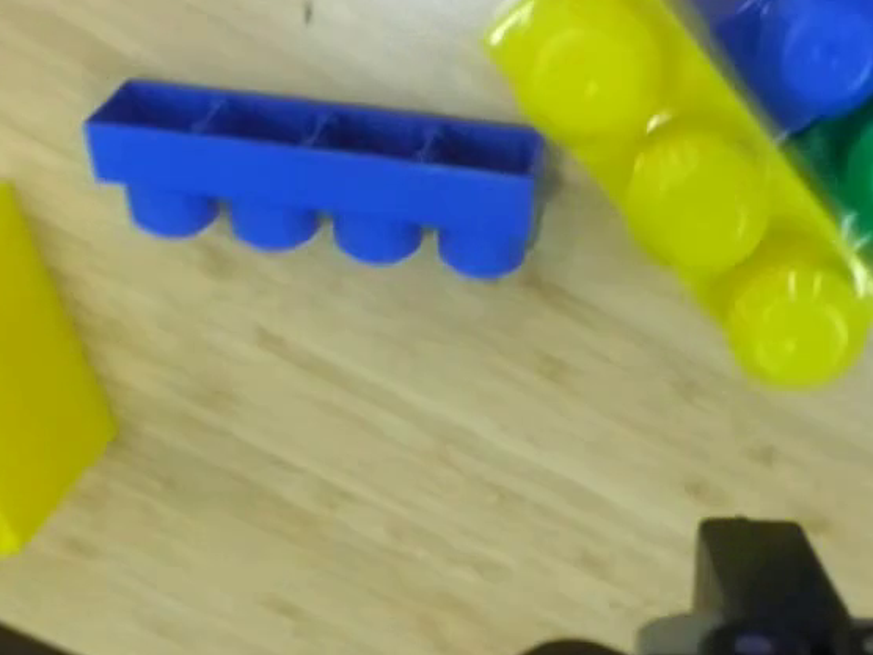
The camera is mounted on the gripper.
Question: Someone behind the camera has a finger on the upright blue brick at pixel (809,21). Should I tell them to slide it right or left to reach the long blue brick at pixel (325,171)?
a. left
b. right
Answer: a

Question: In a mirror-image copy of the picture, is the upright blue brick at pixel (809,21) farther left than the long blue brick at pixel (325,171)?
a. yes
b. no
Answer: a

